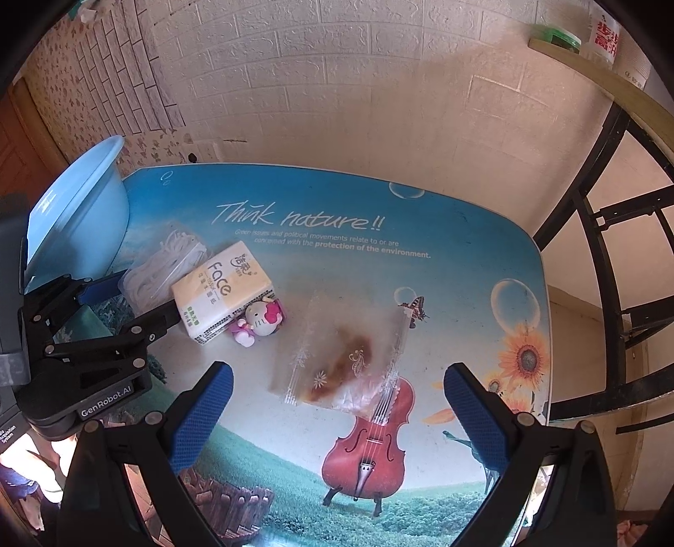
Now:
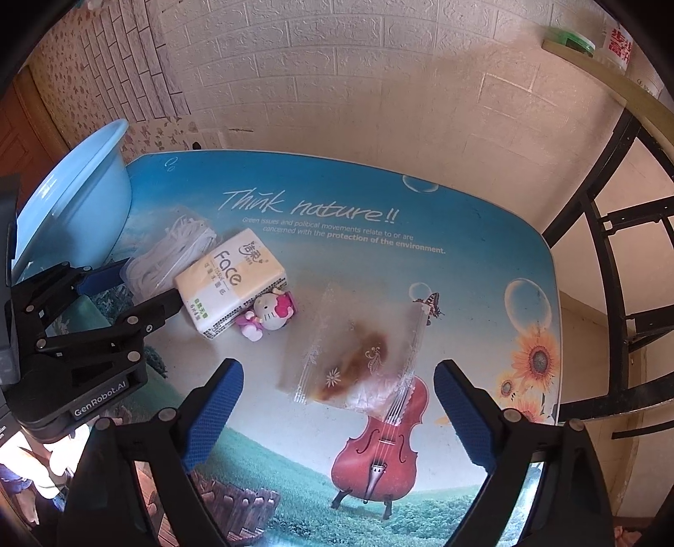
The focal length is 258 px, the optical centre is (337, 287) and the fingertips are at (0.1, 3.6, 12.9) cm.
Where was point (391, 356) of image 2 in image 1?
[375, 358]
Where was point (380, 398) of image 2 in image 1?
[365, 398]
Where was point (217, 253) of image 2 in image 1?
[210, 265]
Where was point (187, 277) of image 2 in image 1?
[182, 286]
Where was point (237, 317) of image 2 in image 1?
[229, 325]
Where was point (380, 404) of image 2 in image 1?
[365, 404]
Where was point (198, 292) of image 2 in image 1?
[191, 301]
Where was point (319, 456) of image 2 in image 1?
[310, 455]
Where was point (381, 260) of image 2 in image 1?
[367, 267]
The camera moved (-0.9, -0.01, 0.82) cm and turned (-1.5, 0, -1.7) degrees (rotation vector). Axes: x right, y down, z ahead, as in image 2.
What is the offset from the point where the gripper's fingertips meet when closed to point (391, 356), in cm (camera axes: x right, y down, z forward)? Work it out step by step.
In image 1: (375, 358)
Lens distortion: too large to triangulate
Estimated depth ≈ 14.9 cm
Right of the camera ≈ 3.3 cm
Down from the camera ≈ 4.1 cm
From the fingertips = (right, down, depth) − fingertips = (3.3, 4.1, 14.9) − (0.1, 3.6, 12.9) = (3.2, 0.5, 2.0) cm
Between the fingers? no
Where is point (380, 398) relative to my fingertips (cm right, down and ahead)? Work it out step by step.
In image 1: (365, 398)
Lens distortion: too large to triangulate
Estimated depth ≈ 13.6 cm
Right of the camera ≈ 2.5 cm
Down from the camera ≈ 6.3 cm
From the fingertips = (right, down, depth) − fingertips = (2.5, 6.3, 13.6) − (0.1, 3.6, 12.9) = (2.4, 2.7, 0.7) cm
Between the fingers? no
